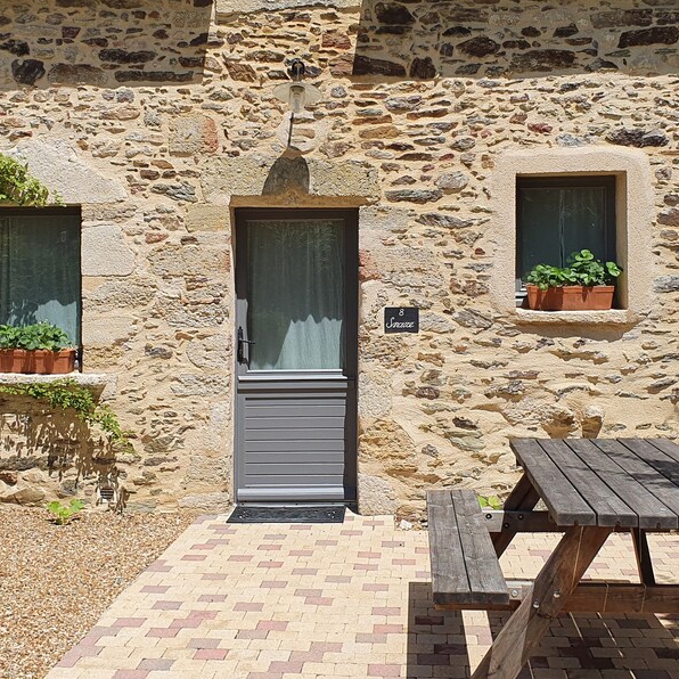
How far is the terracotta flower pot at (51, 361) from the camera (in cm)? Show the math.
Edge pixels: (33, 362), (75, 361)
Real size ≈ 29.1 cm
Size in pixels = sqrt((75 - 33)^2 + (362 - 361)^2) = 42 px
Focal length ≈ 870 px
Depth = focal length * real size / size in pixels = 870 * 29.1 / 42 = 602.8 cm
